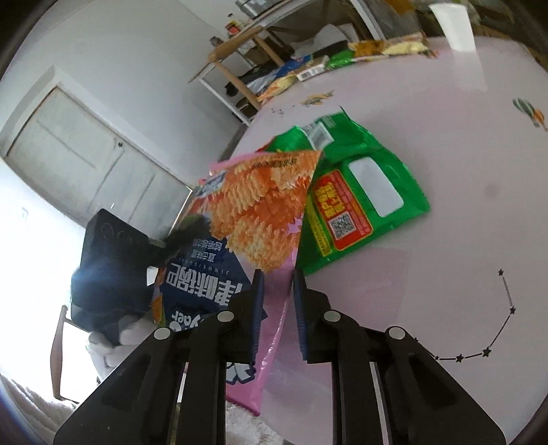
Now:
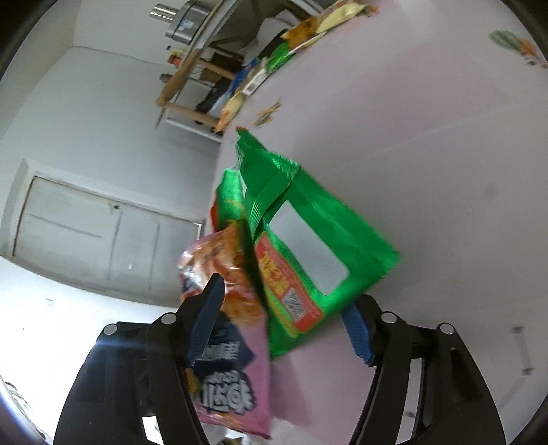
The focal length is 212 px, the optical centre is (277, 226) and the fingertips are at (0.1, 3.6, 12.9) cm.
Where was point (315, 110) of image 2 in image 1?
[366, 107]
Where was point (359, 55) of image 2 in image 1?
[412, 82]
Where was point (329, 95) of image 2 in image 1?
[380, 101]
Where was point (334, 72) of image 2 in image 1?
[388, 86]
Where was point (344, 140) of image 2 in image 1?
[387, 133]
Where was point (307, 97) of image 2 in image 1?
[360, 96]
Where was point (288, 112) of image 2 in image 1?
[338, 102]
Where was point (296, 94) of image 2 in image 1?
[348, 92]
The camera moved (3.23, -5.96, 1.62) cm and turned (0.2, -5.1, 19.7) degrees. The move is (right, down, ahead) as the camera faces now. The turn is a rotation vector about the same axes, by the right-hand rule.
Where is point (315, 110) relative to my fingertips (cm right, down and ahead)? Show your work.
In image 1: (366, 107)
Lens distortion: too large to triangulate
Depth ≈ 19.7 cm
Right of the camera ≈ 4.1 cm
Down from the camera ≈ -12.2 cm
From the fingertips = (right, down, depth) - fingertips = (4.1, -12.2, 19.7) - (0.1, 3.6, 12.9) = (4.0, -15.8, 6.8) cm
Is that point where the fingertips would close? no
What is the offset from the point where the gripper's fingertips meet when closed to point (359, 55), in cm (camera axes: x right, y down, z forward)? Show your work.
In image 1: (412, 82)
Lens distortion: too large to triangulate
Depth ≈ 15.8 cm
Right of the camera ≈ 8.8 cm
Down from the camera ≈ -18.2 cm
From the fingertips = (right, down, depth) - fingertips = (8.8, -18.2, 15.8) - (0.1, 3.6, 12.9) = (8.7, -21.8, 2.9) cm
Is that point where the fingertips would close? no
